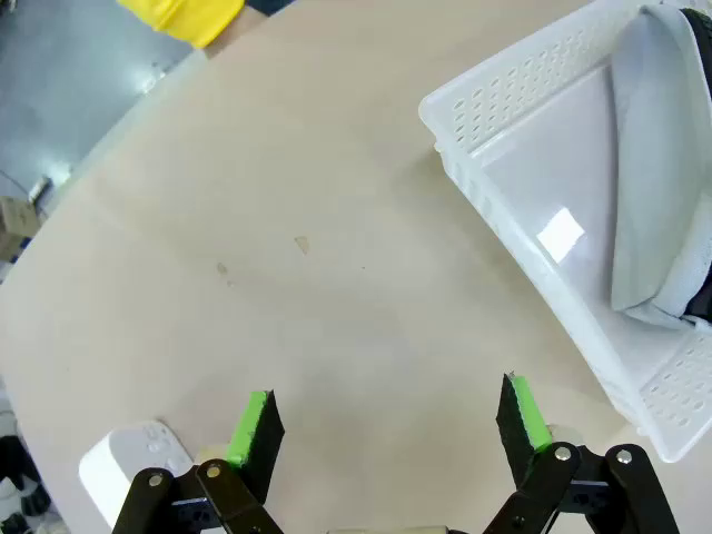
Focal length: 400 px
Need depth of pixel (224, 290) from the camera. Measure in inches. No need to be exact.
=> 11
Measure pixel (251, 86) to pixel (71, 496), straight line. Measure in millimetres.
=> 408
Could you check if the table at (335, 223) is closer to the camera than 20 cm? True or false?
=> False
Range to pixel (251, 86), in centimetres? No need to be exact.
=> 29
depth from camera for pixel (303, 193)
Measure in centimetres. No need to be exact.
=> 27
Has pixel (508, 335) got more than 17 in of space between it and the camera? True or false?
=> False
